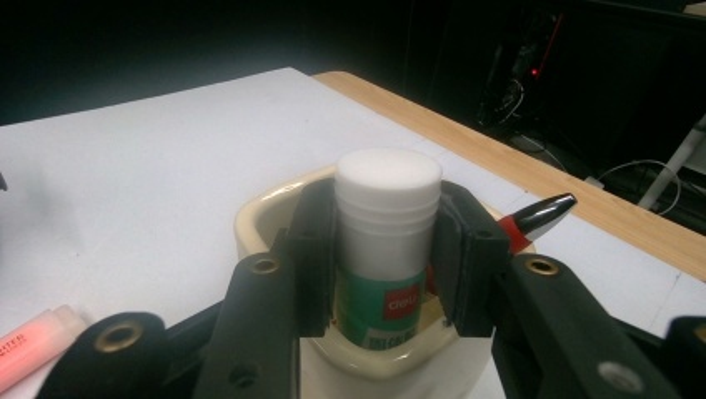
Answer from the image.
<question>How far is the pen at pixel 538,218 from the glue stick at pixel 387,241? Roughly is fine. Write numbers in words.</question>
<answer>Four centimetres</answer>
<question>Kindly provide the distance between point 437,223 and the cream cup at pixel 258,218. Roughly is fine. Write numbers in words.</question>
<answer>Six centimetres</answer>
<question>Compute the norm of the vector from point 405,248 to point 325,108. Roughly is fine. Write numbers in words.</question>
<answer>Thirty-eight centimetres</answer>
<question>Now find how far point 290,336 is from point 238,29. Roughly is fine. Write numbers in words.</question>
<answer>Ninety-six centimetres</answer>
<question>How far away does the glue stick at pixel 387,241 sit from the point where this was shot? Roughly is fine. Write numbers in words.</question>
<answer>Eight centimetres</answer>
<question>What's the camera depth reading for the pen at pixel 538,218? Roughly is fine. Write numbers in words.</question>
<answer>Nine centimetres</answer>
<question>Okay, point 437,223 versus the cream cup at pixel 258,218: which one's closer to the camera?</question>
<answer>Point 437,223</answer>
